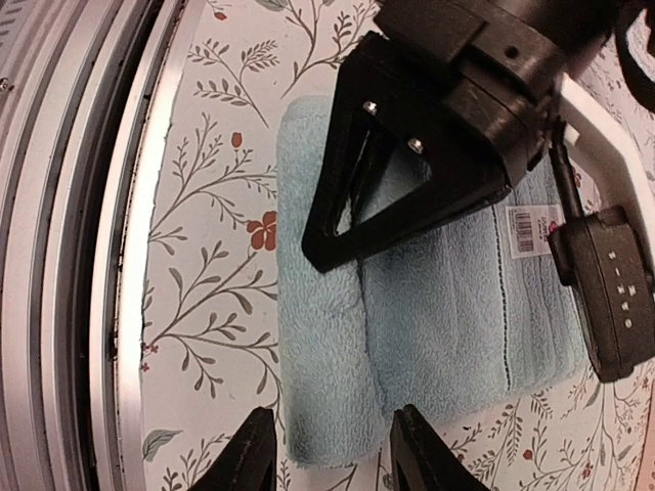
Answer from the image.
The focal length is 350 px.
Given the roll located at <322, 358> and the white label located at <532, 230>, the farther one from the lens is the white label.
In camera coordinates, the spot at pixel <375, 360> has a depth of 15.5 cm.
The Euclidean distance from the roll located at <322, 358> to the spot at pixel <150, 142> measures 13.3 cm.
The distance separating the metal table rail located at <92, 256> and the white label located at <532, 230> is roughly 26.1 cm.
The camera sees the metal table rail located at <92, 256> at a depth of 16.0 cm.
